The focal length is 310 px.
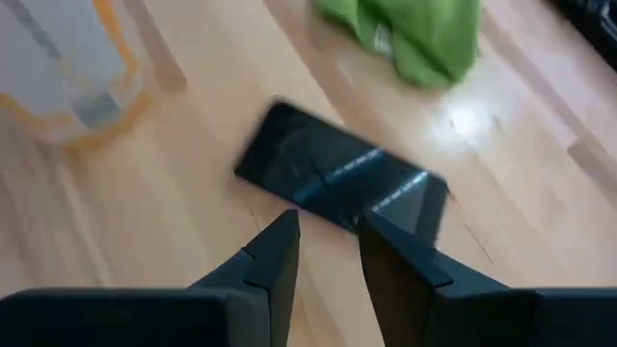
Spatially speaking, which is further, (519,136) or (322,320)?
(519,136)

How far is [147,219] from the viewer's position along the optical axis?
0.183 metres

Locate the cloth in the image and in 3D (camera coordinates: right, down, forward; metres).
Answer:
(413,31), at (0.087, -0.116, 0.256)

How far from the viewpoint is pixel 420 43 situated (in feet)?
0.852

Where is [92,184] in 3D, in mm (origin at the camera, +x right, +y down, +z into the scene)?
(-126, 7, 182)

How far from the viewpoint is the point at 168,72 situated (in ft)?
0.714

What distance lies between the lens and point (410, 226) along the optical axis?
8.39 inches

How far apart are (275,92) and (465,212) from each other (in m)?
0.171

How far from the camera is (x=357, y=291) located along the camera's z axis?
0.654ft

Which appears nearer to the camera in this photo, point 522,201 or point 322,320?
point 322,320

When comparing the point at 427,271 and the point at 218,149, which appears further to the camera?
the point at 218,149

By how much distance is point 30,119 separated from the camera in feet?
0.543

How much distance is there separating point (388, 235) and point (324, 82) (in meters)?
0.187

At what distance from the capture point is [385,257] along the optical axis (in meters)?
0.080

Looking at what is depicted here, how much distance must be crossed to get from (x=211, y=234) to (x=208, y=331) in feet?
0.531

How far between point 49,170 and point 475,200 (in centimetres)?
29.0

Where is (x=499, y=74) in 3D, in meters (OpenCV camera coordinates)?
(0.187, -0.095, 0.301)

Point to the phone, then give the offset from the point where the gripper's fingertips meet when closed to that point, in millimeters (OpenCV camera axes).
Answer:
[339,180], offset (12, -13, 103)

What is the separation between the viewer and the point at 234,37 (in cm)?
24.1
